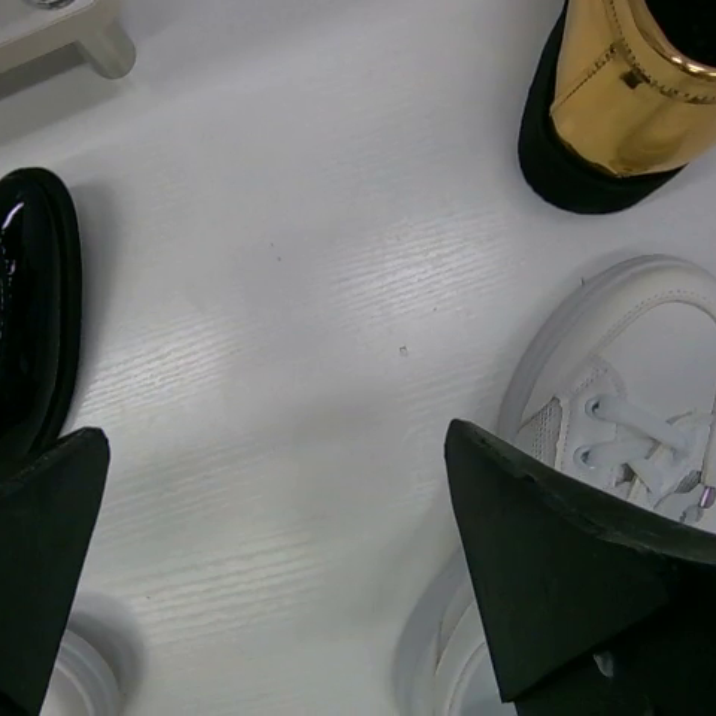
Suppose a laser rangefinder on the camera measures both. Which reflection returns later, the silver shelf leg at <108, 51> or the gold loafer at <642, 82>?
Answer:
the silver shelf leg
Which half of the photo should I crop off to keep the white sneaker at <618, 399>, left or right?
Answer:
left
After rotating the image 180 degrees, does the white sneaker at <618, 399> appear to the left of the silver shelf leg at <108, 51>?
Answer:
yes
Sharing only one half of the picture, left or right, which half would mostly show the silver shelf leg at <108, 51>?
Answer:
left
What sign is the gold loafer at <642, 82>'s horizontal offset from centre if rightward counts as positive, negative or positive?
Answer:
positive
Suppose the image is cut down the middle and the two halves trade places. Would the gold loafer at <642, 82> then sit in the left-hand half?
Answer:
yes
